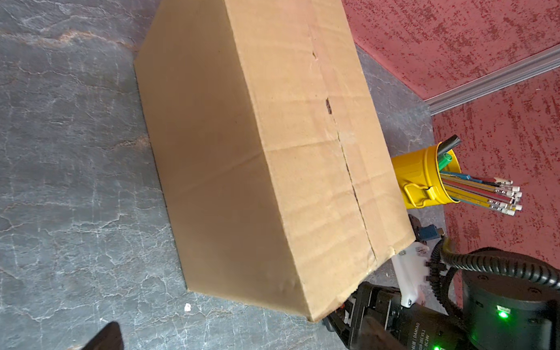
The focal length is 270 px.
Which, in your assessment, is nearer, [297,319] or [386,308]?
[386,308]

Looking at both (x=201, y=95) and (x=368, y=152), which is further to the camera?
(x=368, y=152)

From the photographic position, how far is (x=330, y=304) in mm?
154

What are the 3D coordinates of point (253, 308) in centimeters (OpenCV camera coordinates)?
(-3.2, 14.2, 31.0)

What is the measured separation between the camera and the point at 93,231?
216 mm

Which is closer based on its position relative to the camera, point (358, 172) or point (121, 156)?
point (358, 172)

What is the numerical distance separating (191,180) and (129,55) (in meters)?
0.161

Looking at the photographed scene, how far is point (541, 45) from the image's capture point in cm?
68.9

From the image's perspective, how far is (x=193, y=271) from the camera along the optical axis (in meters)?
0.241

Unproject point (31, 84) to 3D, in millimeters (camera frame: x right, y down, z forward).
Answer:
(-214, -73, 207)

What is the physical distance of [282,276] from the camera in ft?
0.502

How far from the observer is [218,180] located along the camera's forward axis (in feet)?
0.608

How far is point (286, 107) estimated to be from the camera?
0.548ft

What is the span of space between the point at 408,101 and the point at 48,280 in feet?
2.555

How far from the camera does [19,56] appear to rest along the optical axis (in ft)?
0.673

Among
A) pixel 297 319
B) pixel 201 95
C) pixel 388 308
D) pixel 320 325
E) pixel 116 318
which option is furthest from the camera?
pixel 320 325

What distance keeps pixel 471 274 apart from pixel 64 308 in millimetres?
326

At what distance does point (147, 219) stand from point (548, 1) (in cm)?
77.4

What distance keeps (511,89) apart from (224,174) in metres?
0.844

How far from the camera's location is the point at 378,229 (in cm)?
20.3

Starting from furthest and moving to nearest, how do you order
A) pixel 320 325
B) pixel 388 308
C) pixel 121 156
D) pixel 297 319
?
pixel 320 325 > pixel 297 319 > pixel 388 308 > pixel 121 156

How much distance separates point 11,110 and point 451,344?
0.421 meters

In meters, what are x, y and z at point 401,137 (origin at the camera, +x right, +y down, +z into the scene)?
(0.268, -0.080, 0.669)
